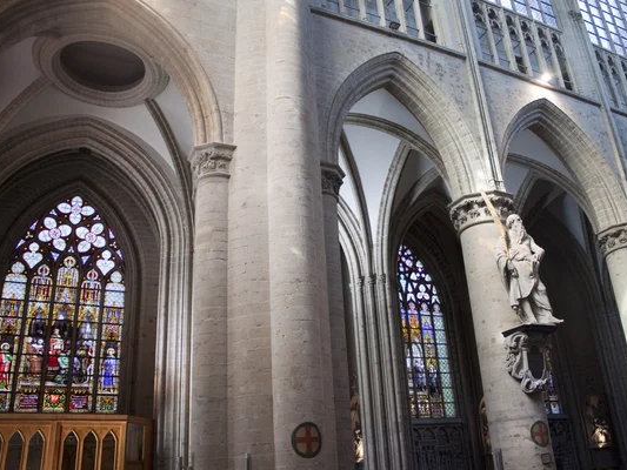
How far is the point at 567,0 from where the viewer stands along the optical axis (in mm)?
16381

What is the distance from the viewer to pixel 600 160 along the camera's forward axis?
13.9 m

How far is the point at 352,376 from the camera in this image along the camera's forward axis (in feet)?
58.3

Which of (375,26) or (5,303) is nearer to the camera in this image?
(375,26)

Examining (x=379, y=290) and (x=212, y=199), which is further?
(x=379, y=290)

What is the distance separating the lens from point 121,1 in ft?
32.8

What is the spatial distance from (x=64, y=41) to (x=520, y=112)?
8.98 meters

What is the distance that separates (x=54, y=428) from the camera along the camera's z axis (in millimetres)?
11562

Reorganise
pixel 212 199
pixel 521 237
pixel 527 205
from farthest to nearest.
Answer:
1. pixel 527 205
2. pixel 521 237
3. pixel 212 199

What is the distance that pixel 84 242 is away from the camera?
16156 millimetres

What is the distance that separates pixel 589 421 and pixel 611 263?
26.1ft

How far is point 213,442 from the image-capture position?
776 centimetres

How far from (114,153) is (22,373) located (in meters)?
5.29

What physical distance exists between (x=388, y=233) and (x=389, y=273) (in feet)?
3.47

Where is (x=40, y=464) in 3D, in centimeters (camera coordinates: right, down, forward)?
(-507, 428, 1202)

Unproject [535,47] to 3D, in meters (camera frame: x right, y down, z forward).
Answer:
(5.22, -4.40, 14.93)

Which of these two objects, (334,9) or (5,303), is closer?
(334,9)

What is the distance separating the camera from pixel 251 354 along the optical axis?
26.1ft

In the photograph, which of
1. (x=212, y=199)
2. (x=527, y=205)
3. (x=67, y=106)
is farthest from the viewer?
(x=527, y=205)

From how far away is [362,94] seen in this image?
38.3ft

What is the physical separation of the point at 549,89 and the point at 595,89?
1651mm

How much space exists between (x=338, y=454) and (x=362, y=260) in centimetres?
822

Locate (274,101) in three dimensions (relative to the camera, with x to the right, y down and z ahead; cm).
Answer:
(-56, -193, 926)
